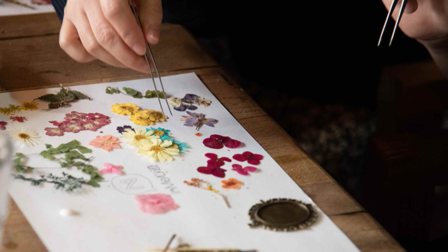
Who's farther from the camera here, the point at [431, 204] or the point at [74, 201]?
The point at [431, 204] is deeper.
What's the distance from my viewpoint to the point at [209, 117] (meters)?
I'd estimate 0.558 meters.
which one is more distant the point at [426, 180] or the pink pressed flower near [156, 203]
The point at [426, 180] is farther.
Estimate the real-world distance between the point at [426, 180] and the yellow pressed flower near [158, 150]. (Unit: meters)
It's about 0.403 meters.
